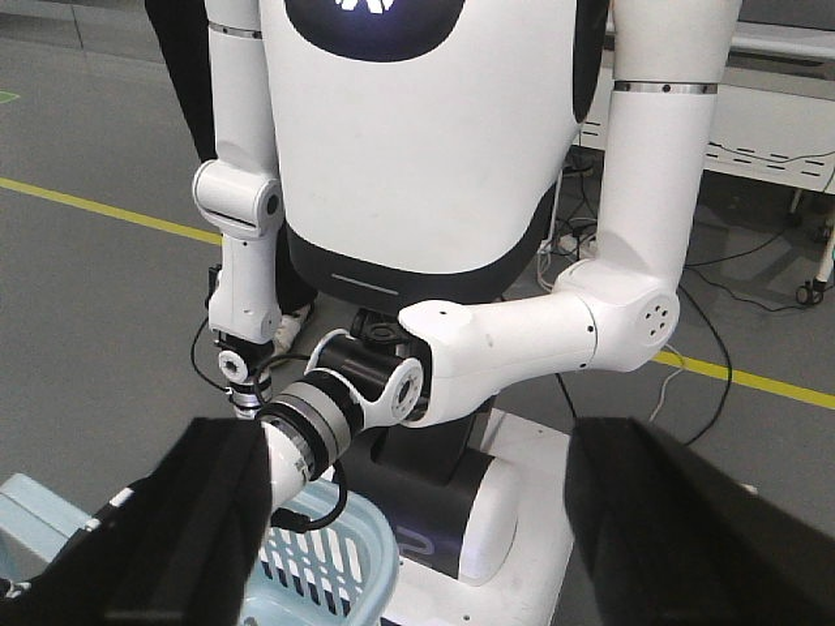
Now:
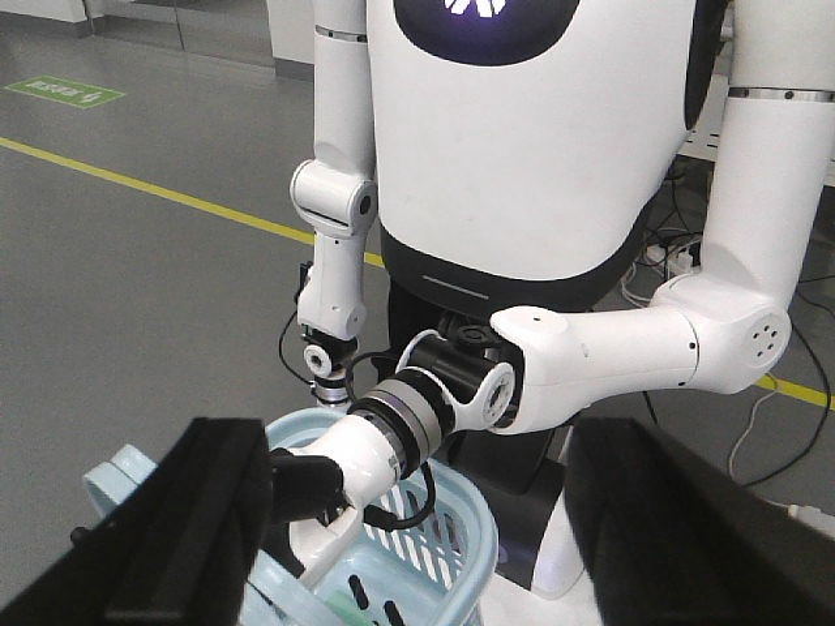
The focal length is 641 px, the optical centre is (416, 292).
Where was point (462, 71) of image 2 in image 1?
[357, 67]
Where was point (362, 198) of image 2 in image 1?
[268, 198]
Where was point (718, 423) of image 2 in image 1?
[631, 401]
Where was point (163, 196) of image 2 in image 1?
[64, 202]
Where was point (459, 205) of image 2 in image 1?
[364, 202]
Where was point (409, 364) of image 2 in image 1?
[317, 365]
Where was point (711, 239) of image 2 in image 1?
[604, 226]
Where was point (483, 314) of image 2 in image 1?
[393, 311]
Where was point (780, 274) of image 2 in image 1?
[668, 257]
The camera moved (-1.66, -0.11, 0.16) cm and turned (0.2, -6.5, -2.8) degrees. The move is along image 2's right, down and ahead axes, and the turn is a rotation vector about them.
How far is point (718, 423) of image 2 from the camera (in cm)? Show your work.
In image 1: (631, 401)
Lens distortion: small
With the camera's turn undone = (631, 401) rotated by (-0.2, 6.5, 2.8) degrees = (710, 421)
Parallax in x = 710 − 718 = -8 px, too small to triangulate
Estimated depth ≈ 161.5 cm
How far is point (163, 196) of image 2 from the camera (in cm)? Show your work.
In image 1: (64, 202)
Lens distortion: small
With the camera's turn undone = (64, 202) rotated by (-0.2, 6.5, 2.8) degrees = (158, 194)
Parallax in x = 158 − 163 = -5 px, too small to triangulate
Estimated depth ≈ 267.8 cm
